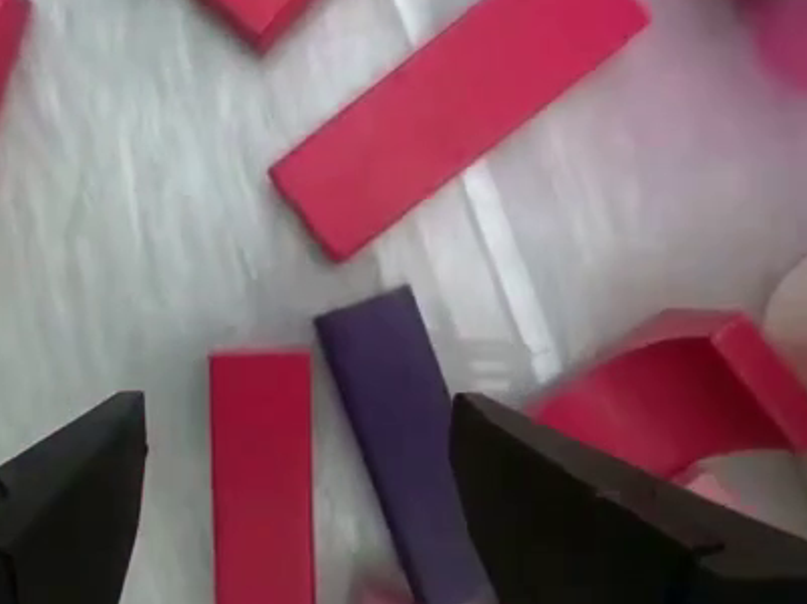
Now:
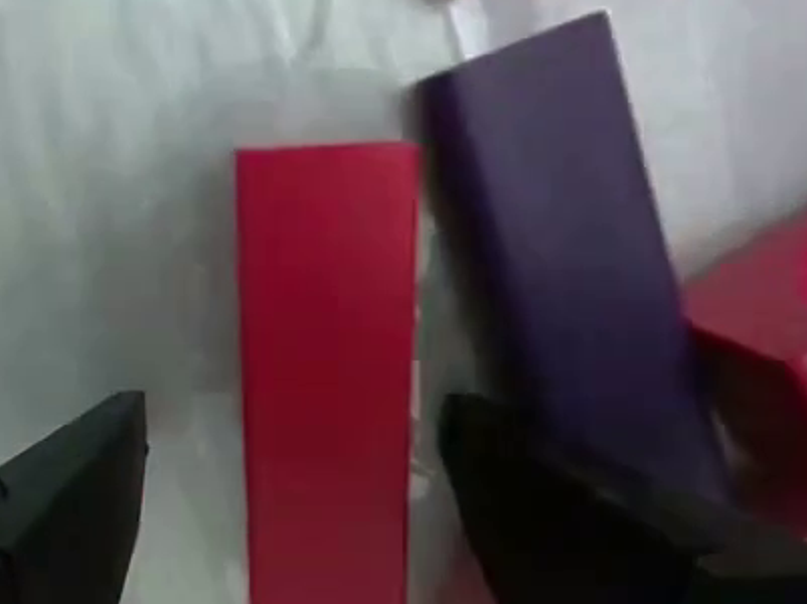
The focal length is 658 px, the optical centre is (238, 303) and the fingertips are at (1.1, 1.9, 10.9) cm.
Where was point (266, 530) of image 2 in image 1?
[228, 577]
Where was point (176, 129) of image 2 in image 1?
[178, 341]
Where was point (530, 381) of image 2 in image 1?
[382, 496]
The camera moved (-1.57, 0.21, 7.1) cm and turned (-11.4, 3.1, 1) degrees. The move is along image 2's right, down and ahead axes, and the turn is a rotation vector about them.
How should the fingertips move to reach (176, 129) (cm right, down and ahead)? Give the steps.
Match in image 1: (178, 341)
Lens distortion: small
With the camera's turn undone = (178, 341) rotated by (11.4, -3.1, -1) degrees = (141, 211)
Disparity in y = 211 − 129 = 82 px
Pixels from centre = 211 − 303 = -92 px
Depth = (focal length × move down − pixels from centre × move ahead) / disparity = (658 × 0.21 − (-92) × 7.1) / 82 = (138.18 − (-653.2)) / 82 = 791.38 / 82 = 9.7 cm
Right of the camera = (x − centre x) × depth / focal length = (176 − 238) × 9.7 / 658 = -0.9 cm
Down from the camera = (y − centre y) × depth / focal length = (129 − 303) × 9.7 / 658 = -2.6 cm
From the fingertips = (right, down, depth) − fingertips = (-0.9, -2.6, 9.7) − (1.1, 1.9, 10.9) = (-2.0, -4.5, -1.2) cm
Between the fingers? no
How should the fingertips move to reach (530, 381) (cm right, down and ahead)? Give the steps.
Match in image 1: (382, 496)
Lens distortion: small
With the camera's turn undone = (382, 496) rotated by (11.4, -3.1, -1) degrees = (343, 357)
Disparity in x = 343 − 530 = -187 px
Pixels from centre = 343 − 238 = 105 px
Depth = (focal length × move right − pixels from centre × move ahead) / disparity = (658 × (-1.57) − 105 × 7.1) / (-187) = (-1033.06 − 745.5) / (-187) = -1778.56 / (-187) = 9.5 cm
Right of the camera = (x − centre x) × depth / focal length = (530 − 238) × 9.5 / 658 = 4.2 cm
Down from the camera = (y − centre y) × depth / focal length = (381 − 303) × 9.5 / 658 = 1.1 cm
From the fingertips = (right, down, depth) − fingertips = (4.2, 1.1, 9.5) − (1.1, 1.9, 10.9) = (3.1, -0.8, -1.4) cm
Between the fingers? maybe
